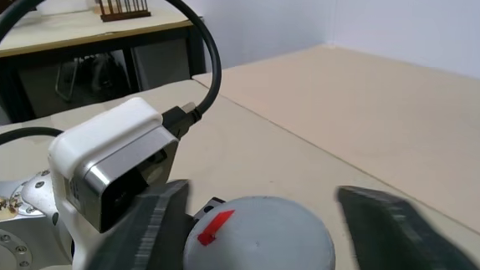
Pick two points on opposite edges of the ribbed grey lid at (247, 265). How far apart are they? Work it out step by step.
Actual size ≈ 4.3 cm
Endpoints: (184, 265), (334, 265)
Apparent size = 334 − 184 = 150 px
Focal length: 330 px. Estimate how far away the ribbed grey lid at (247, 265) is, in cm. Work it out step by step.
Depth = focal length × actual size ÷ apparent size = 330 × 4.3 ÷ 150 = 9.5 cm
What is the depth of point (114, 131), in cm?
12.3
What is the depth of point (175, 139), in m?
0.136
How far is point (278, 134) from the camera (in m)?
0.451
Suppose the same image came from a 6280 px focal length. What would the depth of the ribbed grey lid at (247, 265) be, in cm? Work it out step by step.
Depth = focal length × actual size ÷ apparent size = 6280 × 4.3 ÷ 150 = 180.0 cm
